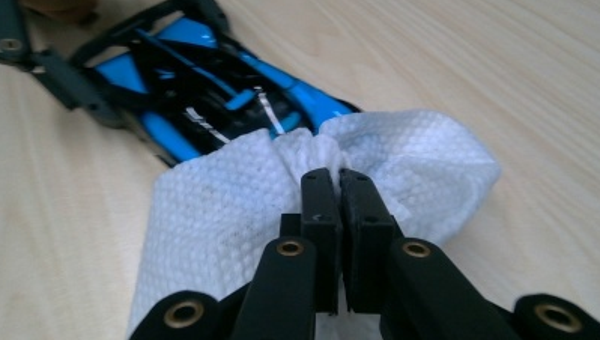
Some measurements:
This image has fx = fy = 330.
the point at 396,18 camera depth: 8 inches
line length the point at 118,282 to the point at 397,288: 4 inches
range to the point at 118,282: 5 inches
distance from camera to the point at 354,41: 8 inches
